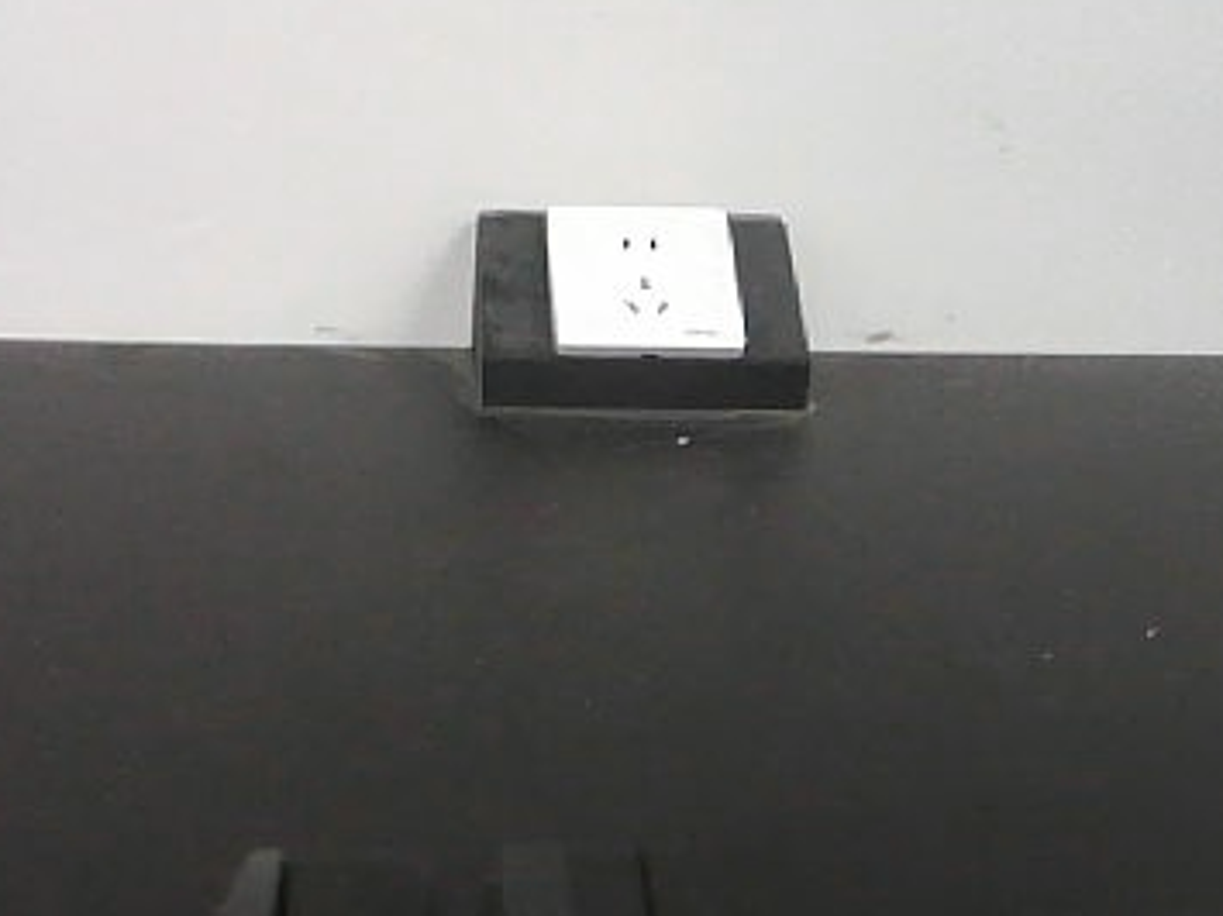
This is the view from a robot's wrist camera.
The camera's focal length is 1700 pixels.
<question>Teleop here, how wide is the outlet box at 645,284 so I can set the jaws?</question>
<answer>about 8.3 cm</answer>
